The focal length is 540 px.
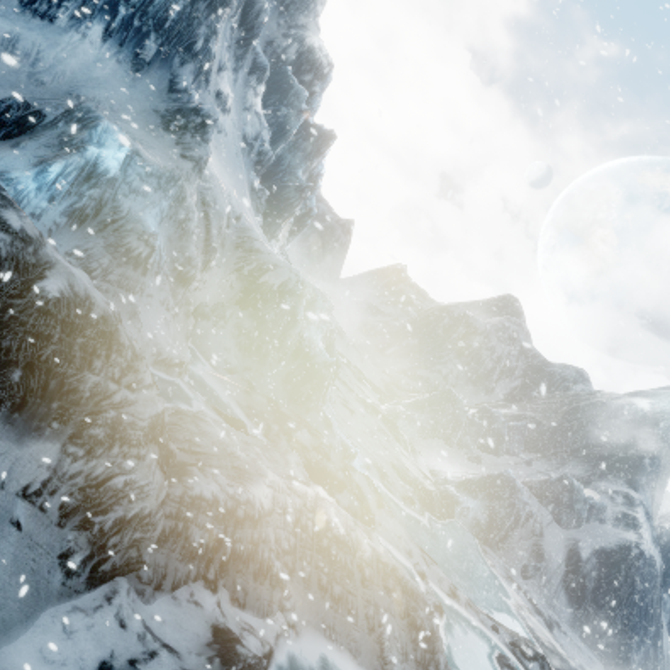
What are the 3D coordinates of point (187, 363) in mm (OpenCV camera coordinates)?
(-4977, 934, 19520)

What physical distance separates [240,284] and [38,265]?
16.0 m

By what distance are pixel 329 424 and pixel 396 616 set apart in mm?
12645

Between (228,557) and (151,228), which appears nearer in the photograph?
(228,557)

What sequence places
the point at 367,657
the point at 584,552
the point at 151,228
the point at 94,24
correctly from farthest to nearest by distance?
the point at 584,552 > the point at 94,24 > the point at 151,228 > the point at 367,657

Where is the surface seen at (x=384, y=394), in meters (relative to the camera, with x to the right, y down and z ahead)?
(7.34, 8.25, 77.33)

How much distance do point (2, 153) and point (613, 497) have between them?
2530 inches

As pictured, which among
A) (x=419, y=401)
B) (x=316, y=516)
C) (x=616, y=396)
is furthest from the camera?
(x=616, y=396)

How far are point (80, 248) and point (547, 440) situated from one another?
6539cm

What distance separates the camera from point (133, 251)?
58.3ft

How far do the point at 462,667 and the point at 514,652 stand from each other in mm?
8032

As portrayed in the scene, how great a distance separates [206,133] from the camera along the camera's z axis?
24.2 meters

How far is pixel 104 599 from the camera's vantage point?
30.2ft

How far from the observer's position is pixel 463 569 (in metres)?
34.5

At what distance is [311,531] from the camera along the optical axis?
15.2m

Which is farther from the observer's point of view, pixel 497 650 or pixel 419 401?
pixel 419 401

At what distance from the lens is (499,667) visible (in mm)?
23231

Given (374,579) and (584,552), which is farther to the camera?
(584,552)

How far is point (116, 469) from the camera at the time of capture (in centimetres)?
1022

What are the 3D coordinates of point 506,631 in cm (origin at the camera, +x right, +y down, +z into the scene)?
(893, 1518, 2808)

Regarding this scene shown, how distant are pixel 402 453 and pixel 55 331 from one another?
39.7 meters

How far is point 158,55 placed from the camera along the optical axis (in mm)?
25209

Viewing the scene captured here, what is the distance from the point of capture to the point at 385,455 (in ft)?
131
